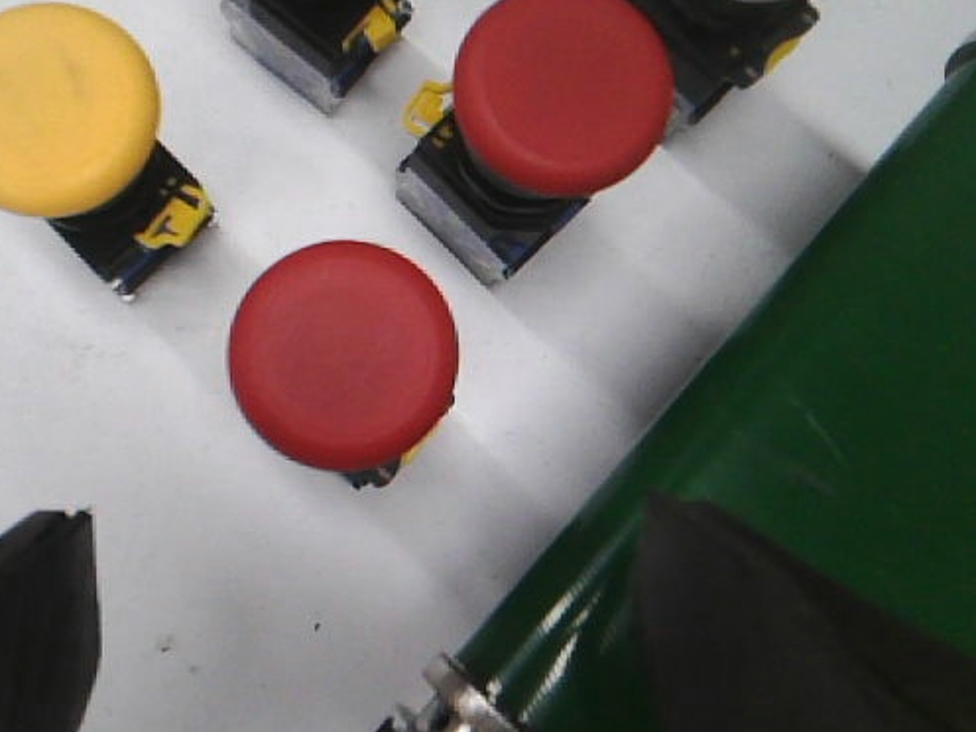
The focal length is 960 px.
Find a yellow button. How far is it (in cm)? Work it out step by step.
Position in the image: (46, 105)
Edge pixels: (49, 4), (49, 215)
Apparent size = 215 − 4 = 211 px
Physical size ≈ 3.7 cm
Distance = focal length × physical size / apparent size = 960 × 3.7 / 211 = 16.8 cm
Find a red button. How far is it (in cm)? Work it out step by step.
Position in the image: (345, 355)
Edge pixels: (263, 275), (423, 435)
Apparent size = √((423 − 263)² + (435 − 275)²) = 226 px
Physical size ≈ 3.7 cm
Distance = focal length × physical size / apparent size = 960 × 3.7 / 226 = 15.7 cm
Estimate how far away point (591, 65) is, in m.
0.165
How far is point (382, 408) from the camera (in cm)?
15.5
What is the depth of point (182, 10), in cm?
24.5
